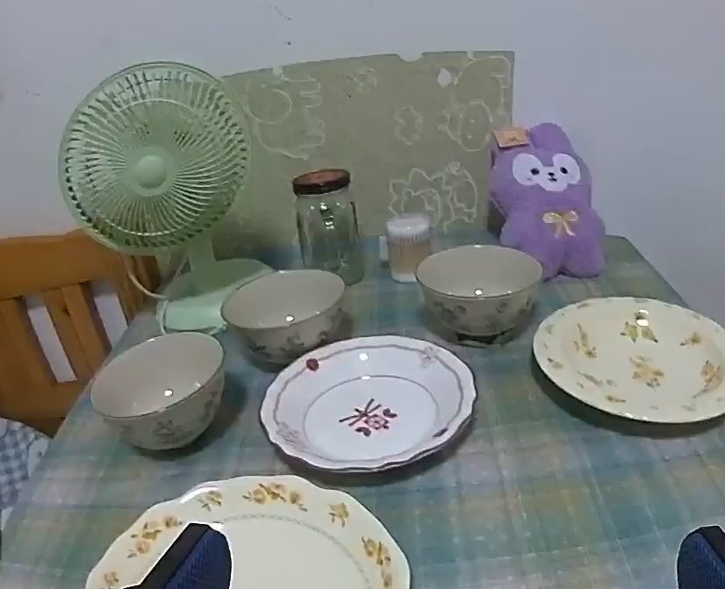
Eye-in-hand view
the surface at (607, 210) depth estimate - 760mm
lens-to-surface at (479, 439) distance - 410mm
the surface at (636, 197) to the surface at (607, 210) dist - 52mm
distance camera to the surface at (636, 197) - 747mm
